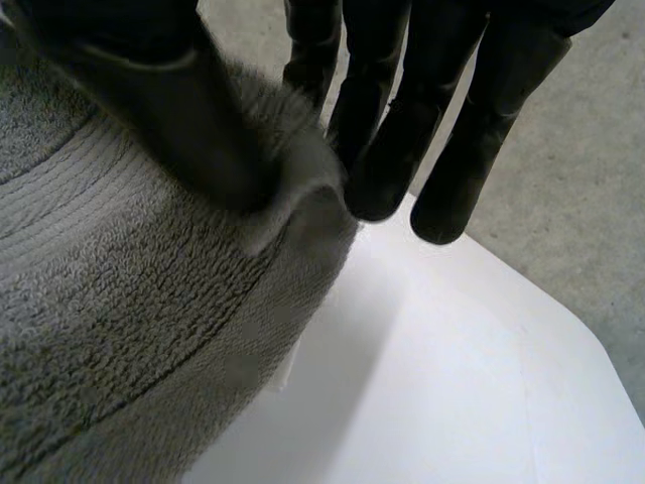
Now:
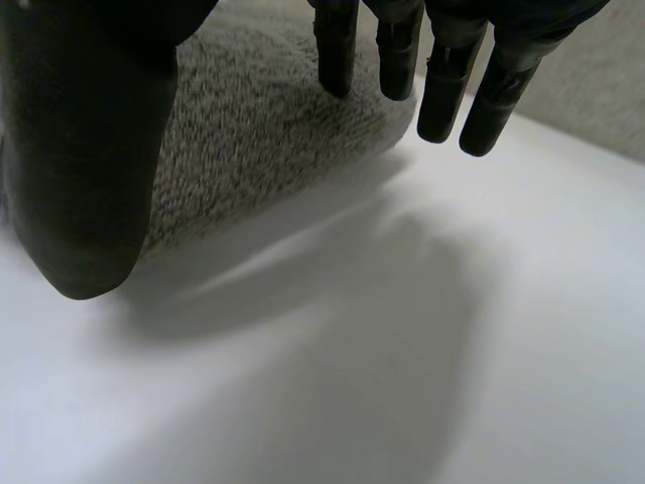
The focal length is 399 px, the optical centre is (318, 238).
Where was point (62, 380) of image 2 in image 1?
out of view
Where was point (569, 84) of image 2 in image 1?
[267, 36]
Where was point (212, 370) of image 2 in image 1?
out of view
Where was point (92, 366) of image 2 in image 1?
out of view
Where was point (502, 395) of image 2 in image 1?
out of view
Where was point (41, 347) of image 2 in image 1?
out of view
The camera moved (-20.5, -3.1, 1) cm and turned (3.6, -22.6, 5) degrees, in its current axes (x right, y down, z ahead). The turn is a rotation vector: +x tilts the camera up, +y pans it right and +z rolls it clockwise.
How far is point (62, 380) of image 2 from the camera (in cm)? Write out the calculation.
Same point in image 1: out of view, so can't triangulate
Depth by eye ≈ 18.7 cm
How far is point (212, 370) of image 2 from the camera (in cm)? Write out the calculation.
Same point in image 1: out of view, so can't triangulate
Depth by eye ≈ 20.0 cm
